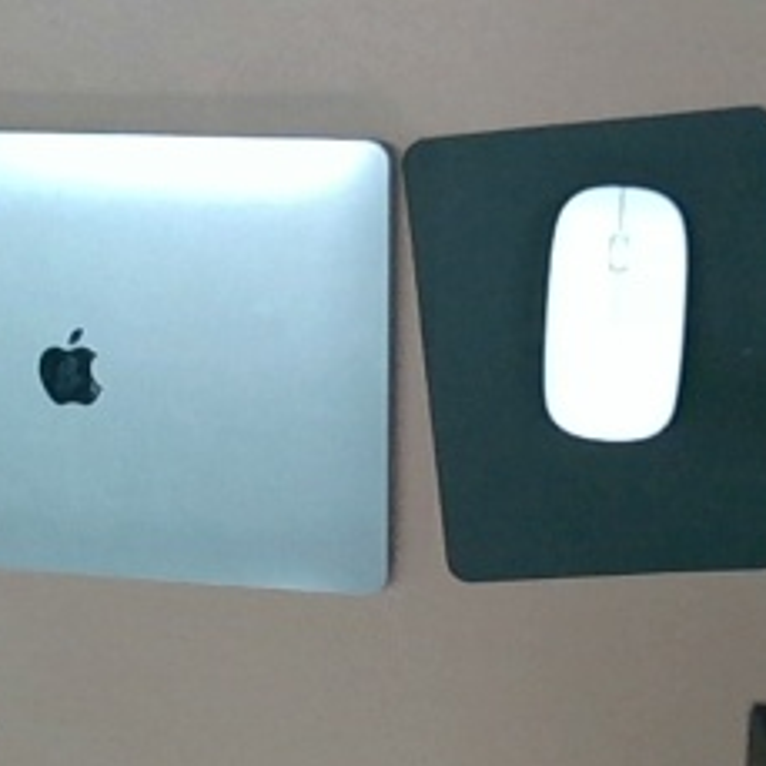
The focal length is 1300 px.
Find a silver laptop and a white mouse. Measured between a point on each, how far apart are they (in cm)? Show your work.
Silver laptop: at (95, 356), depth ≈ 60.3 cm
White mouse: at (617, 272), depth ≈ 55.8 cm
Offset in the image plane ≈ 24.0 cm
Depth offset = 60.3 − 55.8 = 4.5 cm
Straight-line distance = √(offset in the image plane² + depth offset²) = √(24.0² + 4.5²) = 24.4 cm
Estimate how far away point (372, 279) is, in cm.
57.7
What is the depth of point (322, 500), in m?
0.601
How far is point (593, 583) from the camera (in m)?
0.602
